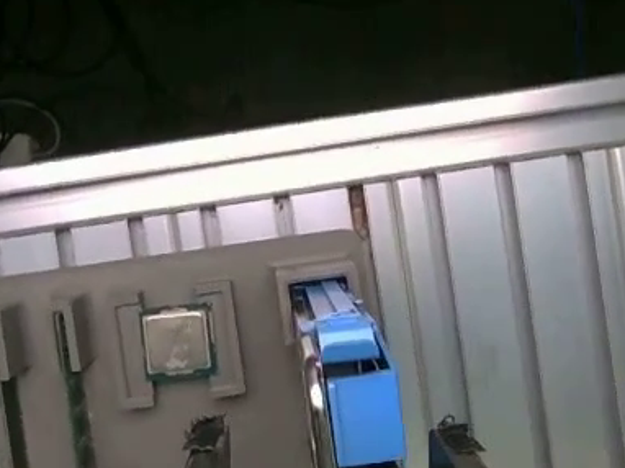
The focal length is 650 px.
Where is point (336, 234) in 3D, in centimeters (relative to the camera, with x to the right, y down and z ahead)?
(1.2, 0.0, 34.0)

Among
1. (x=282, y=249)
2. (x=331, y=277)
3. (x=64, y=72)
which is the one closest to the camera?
(x=331, y=277)

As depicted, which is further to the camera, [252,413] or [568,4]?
[568,4]

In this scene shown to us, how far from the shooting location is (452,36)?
115.9 cm

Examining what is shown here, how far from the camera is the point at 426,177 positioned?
35.0 cm

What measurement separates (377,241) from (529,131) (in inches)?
3.94

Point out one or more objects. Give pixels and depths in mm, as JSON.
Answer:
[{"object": "ribbed aluminium table", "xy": [599, 285], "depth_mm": 356}, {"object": "disk", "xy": [352, 405], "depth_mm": 191}, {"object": "flat grey tray", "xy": [257, 369], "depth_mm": 338}]

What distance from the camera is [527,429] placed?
1.177 feet

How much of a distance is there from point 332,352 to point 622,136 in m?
0.243

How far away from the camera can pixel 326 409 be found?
19.6 centimetres

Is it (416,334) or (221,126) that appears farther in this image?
(221,126)

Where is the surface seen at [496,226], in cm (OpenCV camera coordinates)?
(9.7, -0.4, 35.0)

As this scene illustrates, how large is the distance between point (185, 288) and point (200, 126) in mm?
851

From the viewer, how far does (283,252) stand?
0.338 meters

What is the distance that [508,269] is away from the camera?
35.3 cm

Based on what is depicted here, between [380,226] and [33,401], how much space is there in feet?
0.669

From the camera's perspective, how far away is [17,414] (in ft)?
1.082

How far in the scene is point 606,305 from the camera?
357 mm
